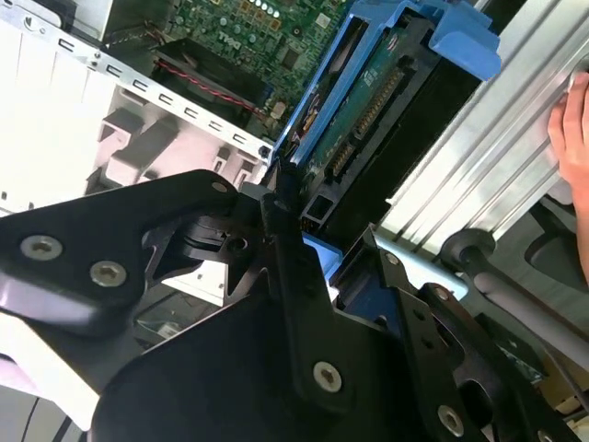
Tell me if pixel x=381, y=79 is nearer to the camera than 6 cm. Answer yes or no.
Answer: no
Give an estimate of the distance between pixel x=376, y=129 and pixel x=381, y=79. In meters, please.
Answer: about 0.015 m
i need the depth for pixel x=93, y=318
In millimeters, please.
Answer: about 63 mm
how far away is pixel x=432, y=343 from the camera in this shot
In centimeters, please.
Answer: about 8.7 cm
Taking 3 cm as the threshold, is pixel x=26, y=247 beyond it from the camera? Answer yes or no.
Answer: yes
